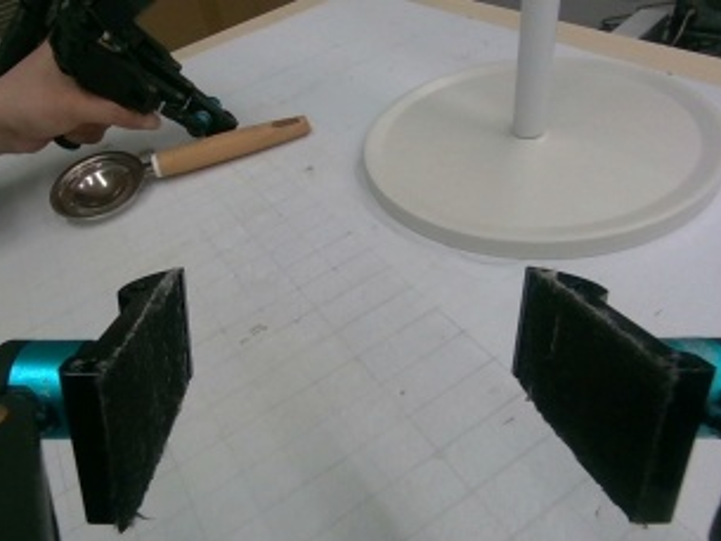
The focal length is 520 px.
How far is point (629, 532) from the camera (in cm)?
17.1
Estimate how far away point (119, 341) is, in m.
0.078
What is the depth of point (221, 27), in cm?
184.0
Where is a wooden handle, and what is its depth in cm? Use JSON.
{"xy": [232, 145], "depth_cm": 38.6}
